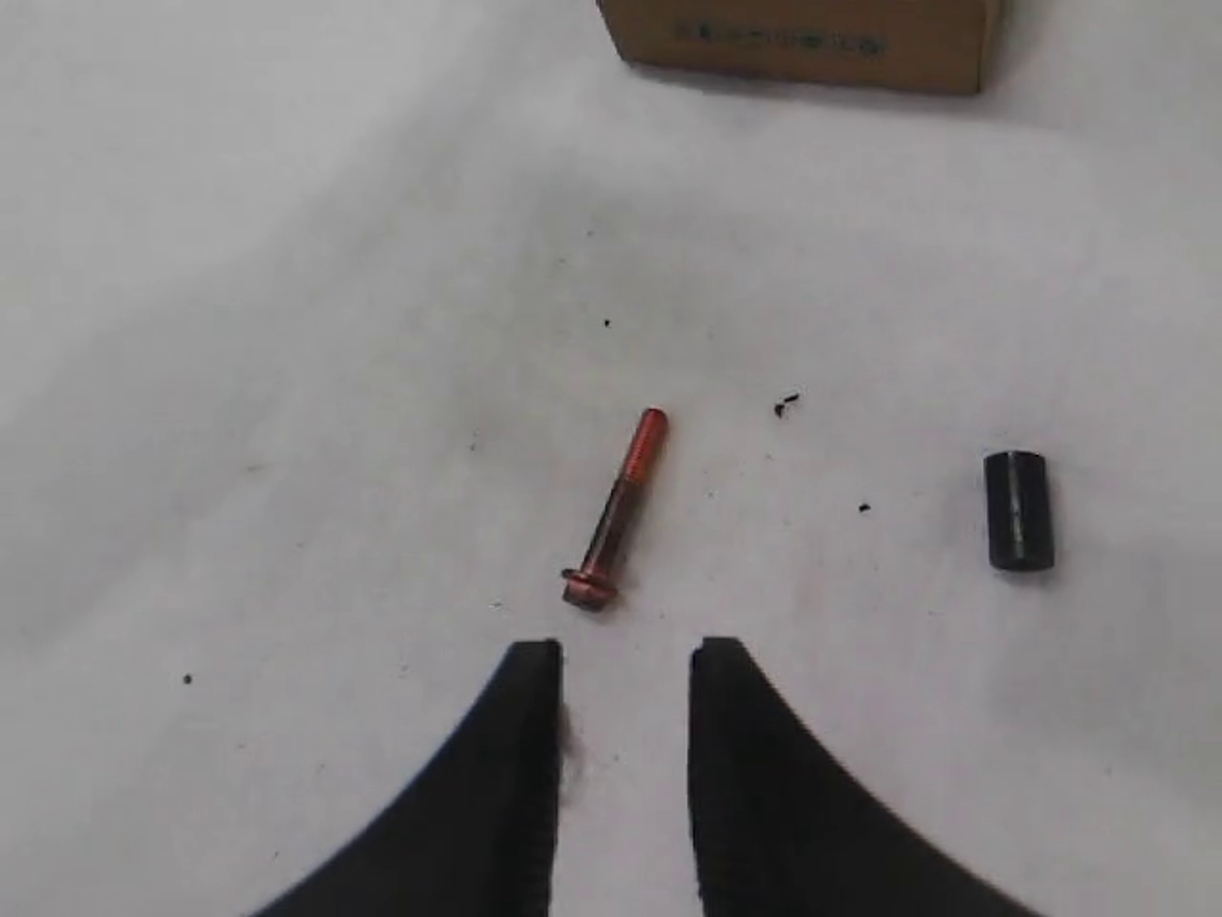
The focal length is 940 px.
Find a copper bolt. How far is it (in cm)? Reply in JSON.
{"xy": [592, 591], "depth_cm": 30.9}
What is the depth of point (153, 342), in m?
0.40
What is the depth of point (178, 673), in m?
0.35
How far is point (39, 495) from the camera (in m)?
0.39
